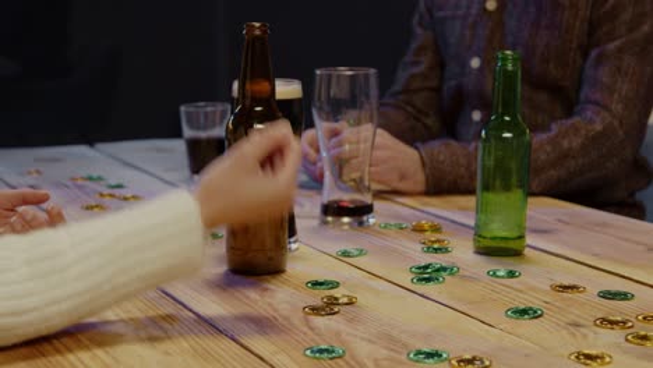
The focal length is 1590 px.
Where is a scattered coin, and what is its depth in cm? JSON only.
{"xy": [324, 351], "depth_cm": 137.2}
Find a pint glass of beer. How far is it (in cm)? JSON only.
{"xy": [296, 121], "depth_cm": 183.2}
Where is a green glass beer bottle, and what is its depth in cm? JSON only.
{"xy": [503, 166], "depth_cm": 169.4}
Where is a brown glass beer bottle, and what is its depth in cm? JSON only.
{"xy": [242, 123], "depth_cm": 163.7}
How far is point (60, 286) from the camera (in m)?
1.399
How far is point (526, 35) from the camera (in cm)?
229.1
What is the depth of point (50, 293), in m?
1.397
